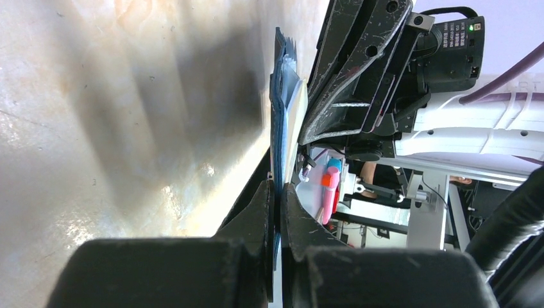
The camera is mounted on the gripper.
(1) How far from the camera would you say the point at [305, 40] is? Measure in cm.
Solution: 39.3 centimeters
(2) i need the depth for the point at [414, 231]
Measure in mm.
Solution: 1024 millimeters
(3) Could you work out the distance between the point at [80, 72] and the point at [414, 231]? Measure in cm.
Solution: 114.1 centimeters
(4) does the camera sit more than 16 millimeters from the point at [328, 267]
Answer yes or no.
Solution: Yes
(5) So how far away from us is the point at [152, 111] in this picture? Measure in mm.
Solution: 133 millimeters
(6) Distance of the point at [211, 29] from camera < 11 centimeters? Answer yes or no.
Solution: No
